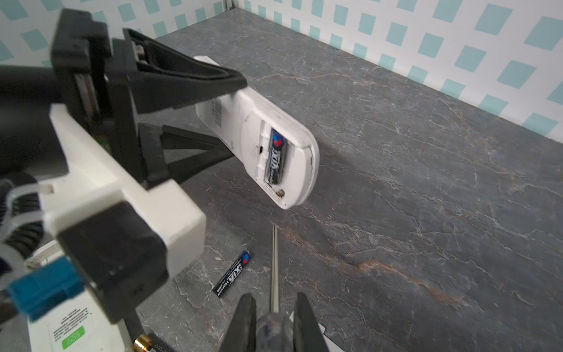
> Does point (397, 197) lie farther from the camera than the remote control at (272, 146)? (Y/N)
Y.
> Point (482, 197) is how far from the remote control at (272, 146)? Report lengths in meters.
Approx. 0.254 m.
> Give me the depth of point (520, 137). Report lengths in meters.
Approx. 0.317 m.
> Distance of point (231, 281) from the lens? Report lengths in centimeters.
Approx. 21.2 cm.
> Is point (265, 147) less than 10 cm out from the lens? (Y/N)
N.
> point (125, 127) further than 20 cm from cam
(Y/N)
N.
